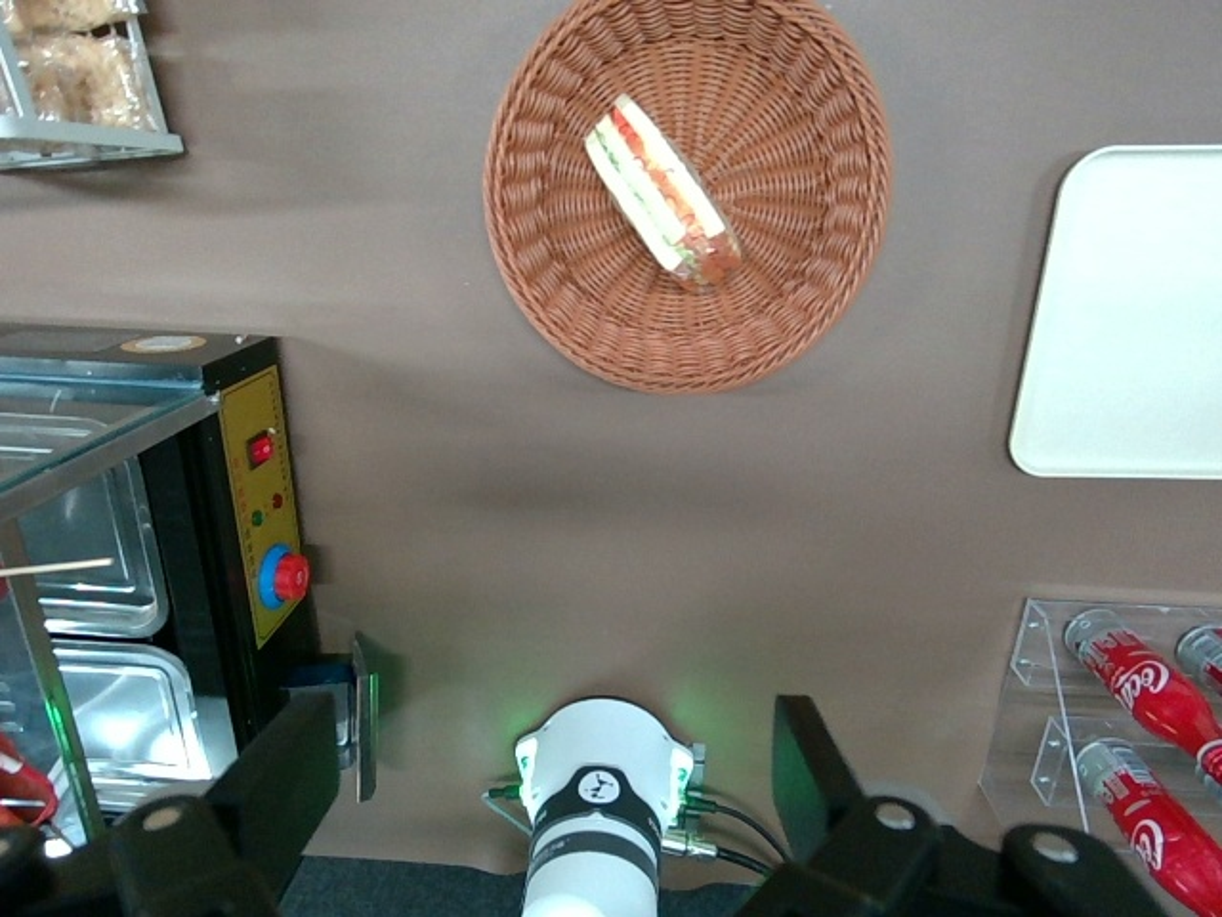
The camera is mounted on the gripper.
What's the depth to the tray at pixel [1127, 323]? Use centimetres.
around 59.9 cm

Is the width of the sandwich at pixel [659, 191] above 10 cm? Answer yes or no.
no

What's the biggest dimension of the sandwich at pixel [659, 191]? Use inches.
around 5.6 in

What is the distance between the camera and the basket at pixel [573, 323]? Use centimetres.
around 59.0 cm

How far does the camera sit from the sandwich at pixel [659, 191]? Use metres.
around 0.495 m

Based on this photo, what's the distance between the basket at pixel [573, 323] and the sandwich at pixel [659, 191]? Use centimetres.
around 13.4 cm

